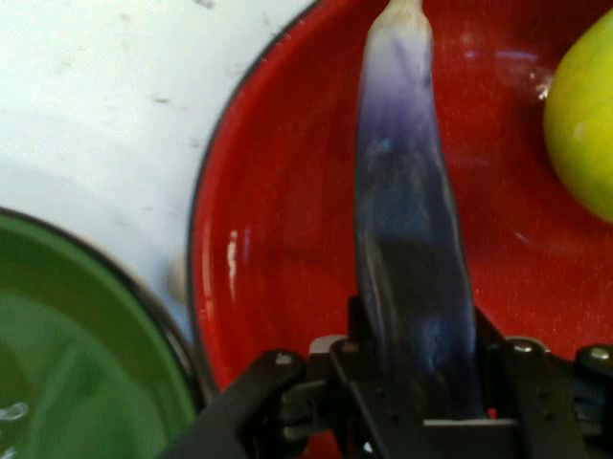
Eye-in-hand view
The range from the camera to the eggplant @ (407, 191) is one hundred sixty-three millimetres.
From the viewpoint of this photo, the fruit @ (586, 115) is one hundred ninety-one millimetres away.
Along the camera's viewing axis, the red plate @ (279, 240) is two hundred forty millimetres out.
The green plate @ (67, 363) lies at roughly two hundred thirty-nine millimetres from the camera.
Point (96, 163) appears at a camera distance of two hundred fifty-four millimetres.
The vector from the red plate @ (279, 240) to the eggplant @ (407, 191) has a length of eighty-eight millimetres.
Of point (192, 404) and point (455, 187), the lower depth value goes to point (192, 404).
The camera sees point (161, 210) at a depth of two hundred fifty-one millimetres.
